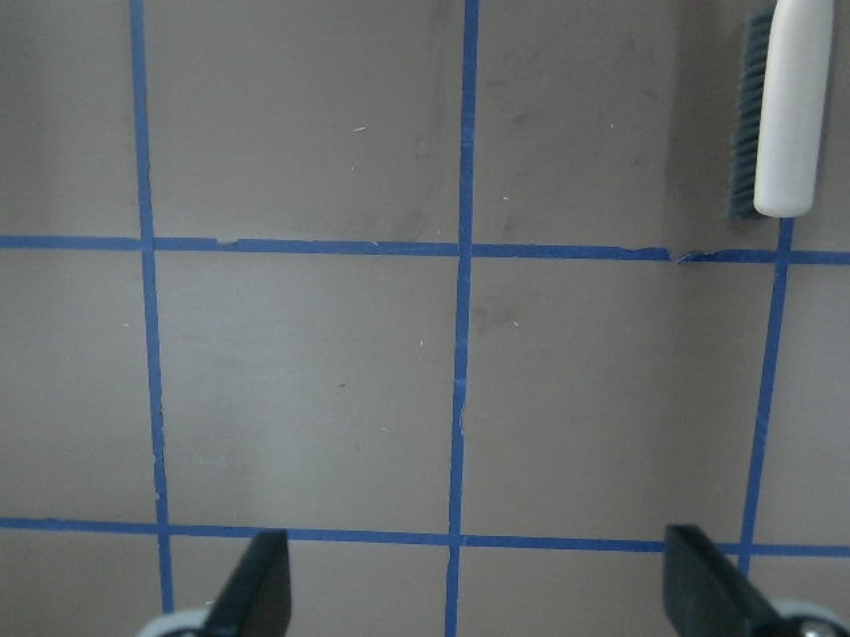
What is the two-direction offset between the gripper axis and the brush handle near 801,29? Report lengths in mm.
216 right, 214 up
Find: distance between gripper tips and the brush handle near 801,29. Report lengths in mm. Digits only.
389
